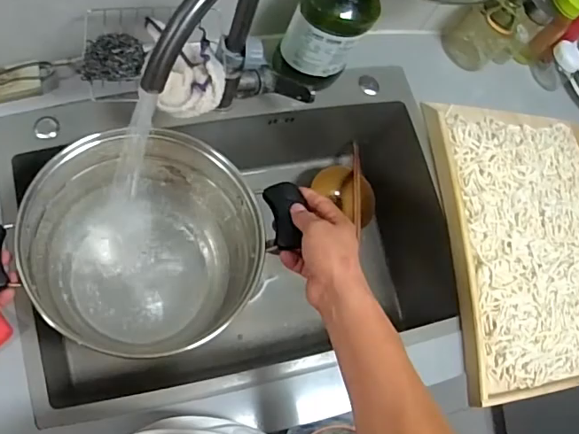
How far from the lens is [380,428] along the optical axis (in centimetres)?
46.4

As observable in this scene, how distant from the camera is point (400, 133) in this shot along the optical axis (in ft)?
2.942

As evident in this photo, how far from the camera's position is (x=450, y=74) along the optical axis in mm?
1125

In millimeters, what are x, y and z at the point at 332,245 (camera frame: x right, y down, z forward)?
(43, 28, 543)

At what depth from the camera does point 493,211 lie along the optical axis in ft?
2.798

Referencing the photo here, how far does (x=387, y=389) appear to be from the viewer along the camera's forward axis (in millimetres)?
475

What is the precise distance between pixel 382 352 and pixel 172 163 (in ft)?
1.203

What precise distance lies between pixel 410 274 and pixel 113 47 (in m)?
0.593

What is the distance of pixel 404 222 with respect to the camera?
3.042ft

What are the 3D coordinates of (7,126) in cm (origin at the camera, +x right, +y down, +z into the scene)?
(-39.3, -13.8, 69.5)

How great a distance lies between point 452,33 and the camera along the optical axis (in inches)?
37.23

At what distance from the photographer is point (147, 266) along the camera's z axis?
679mm

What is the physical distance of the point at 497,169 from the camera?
88.1 cm

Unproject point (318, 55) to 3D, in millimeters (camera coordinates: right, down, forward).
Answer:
(48, -225, 744)
